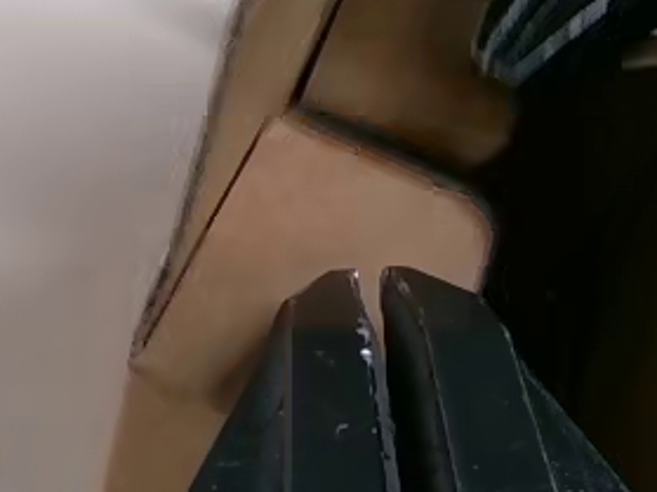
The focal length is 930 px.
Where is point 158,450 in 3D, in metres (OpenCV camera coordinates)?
(-0.019, 0.023, 0.105)

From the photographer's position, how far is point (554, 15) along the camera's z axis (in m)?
0.13

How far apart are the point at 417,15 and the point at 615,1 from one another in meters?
0.03

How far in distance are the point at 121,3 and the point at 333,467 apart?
0.17 metres

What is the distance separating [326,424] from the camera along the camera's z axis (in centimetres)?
6.7

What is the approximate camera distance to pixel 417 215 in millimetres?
108

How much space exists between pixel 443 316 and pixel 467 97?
6.9 centimetres

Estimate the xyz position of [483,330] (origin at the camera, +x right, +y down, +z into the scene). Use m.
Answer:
(0.013, 0.007, 0.076)

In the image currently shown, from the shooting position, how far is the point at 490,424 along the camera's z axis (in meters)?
0.07

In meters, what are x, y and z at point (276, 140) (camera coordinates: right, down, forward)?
(-0.006, -0.012, 0.105)

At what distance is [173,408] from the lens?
9.9 centimetres

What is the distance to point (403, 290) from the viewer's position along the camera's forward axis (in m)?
0.08

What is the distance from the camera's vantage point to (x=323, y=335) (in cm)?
7.5

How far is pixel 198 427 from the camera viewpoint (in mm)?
100

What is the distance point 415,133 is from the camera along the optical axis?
5.44 inches
